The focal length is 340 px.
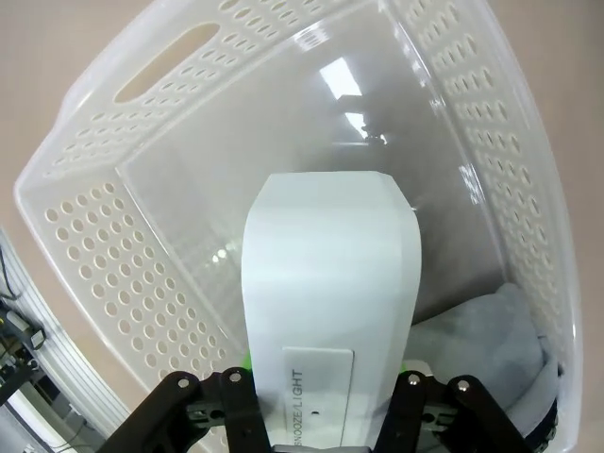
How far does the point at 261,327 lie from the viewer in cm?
9.5

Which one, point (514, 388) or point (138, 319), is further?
point (138, 319)

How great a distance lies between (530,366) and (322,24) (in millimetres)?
190

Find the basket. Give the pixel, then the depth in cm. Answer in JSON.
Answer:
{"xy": [95, 245], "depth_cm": 16.6}

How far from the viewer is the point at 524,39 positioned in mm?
129

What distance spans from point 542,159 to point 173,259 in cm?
20.9

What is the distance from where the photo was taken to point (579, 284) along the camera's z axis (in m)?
0.17

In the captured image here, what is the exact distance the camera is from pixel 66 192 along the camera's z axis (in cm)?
15.5

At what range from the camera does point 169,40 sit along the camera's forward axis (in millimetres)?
103

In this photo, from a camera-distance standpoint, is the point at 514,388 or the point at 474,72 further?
the point at 514,388

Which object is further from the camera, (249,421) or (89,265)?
(89,265)

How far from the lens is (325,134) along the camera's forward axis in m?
0.17

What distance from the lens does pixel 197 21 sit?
101mm

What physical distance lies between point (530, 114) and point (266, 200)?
0.281 feet

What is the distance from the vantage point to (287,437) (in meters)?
0.12

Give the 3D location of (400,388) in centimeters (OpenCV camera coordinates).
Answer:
(3.4, 5.3, 10.6)

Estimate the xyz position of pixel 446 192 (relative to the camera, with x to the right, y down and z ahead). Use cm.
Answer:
(7.5, -2.2, 16.7)

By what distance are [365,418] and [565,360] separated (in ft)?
0.31

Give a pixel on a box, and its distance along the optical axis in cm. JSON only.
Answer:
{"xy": [330, 269], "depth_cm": 8.7}
